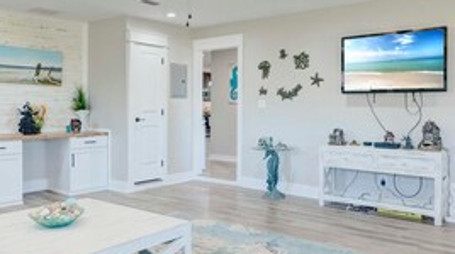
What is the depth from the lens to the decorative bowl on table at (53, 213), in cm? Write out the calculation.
Opposite edges: (33, 221), (83, 208)
True size across the line of sight: about 30.9 cm
Apparent size = sqrt((83 - 33)^2 + (221 - 208)^2) = 52 px
Focal length: about 450 px
Depth = focal length * true size / apparent size = 450 * 30.9 / 52 = 267.4 cm
